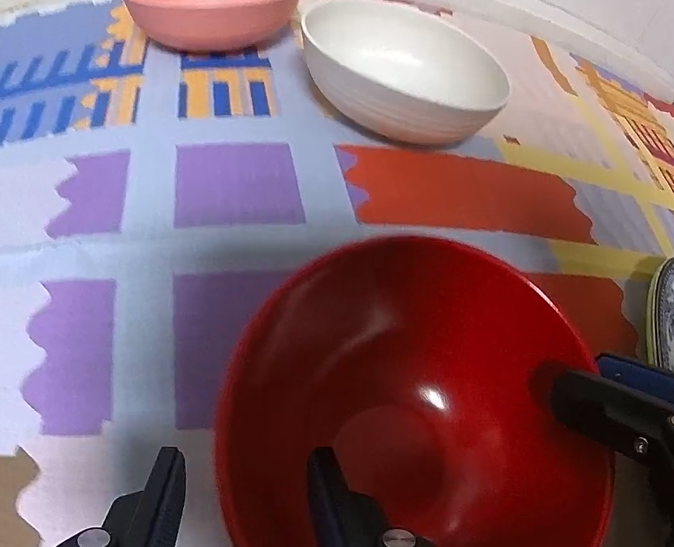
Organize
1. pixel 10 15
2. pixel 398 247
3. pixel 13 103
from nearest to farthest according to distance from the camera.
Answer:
pixel 398 247, pixel 13 103, pixel 10 15

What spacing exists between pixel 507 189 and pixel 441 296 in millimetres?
147

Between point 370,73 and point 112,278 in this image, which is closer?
point 112,278

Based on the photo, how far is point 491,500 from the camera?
0.435ft

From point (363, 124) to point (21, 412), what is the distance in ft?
0.714

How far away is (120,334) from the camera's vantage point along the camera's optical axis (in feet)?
0.511

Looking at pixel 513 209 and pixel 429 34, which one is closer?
pixel 513 209

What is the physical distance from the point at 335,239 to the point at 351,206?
2.4 centimetres

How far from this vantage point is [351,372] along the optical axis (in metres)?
0.146

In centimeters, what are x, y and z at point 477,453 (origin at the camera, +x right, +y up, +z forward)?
(5.4, -6.3, 14.4)

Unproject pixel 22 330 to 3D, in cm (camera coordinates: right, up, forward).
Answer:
(-13.1, -2.0, 14.6)

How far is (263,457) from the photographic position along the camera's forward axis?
115 millimetres

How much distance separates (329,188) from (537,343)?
12.8 centimetres

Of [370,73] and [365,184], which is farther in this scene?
[370,73]

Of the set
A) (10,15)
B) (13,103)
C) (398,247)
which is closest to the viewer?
(398,247)

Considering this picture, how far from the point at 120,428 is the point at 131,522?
0.257 feet

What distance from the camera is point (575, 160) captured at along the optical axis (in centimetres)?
30.7

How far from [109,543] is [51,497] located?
88 millimetres

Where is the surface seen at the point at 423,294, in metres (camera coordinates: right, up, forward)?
(0.029, -0.006, 0.144)

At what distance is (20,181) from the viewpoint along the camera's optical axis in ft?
0.613

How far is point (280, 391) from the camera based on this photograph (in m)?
0.126

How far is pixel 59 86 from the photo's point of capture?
0.234 metres

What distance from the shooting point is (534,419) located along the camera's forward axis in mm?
135
